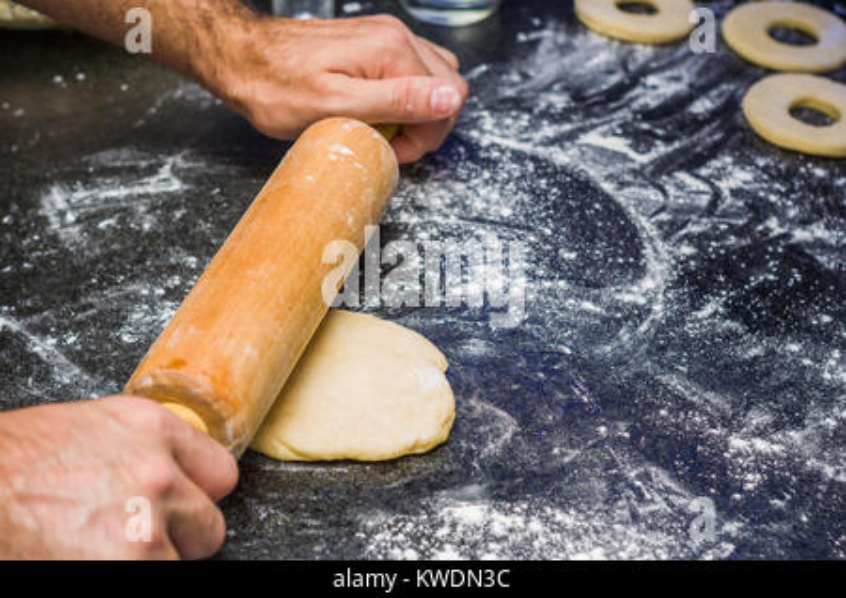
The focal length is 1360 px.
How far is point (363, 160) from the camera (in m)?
0.861
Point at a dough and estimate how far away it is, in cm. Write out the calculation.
Position in the image: (360, 395)
Edges: (252, 440), (446, 367)
Size in pixels = √((446 − 252)² + (440 − 367)²) = 207 px
Physical size ≈ 12.4 cm
Distance = focal length × physical size ÷ size in pixels = 1360 × 12.4 ÷ 207 = 81.5 cm
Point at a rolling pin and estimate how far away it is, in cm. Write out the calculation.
Position in the image: (267, 284)
Edges: (185, 416), (369, 126)
Size in pixels = √((369 − 185)² + (416 − 126)²) = 343 px
Physical size ≈ 19.7 cm
Distance = focal length × physical size ÷ size in pixels = 1360 × 19.7 ÷ 343 = 78.1 cm
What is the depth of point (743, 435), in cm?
82.4
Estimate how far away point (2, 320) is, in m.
0.865
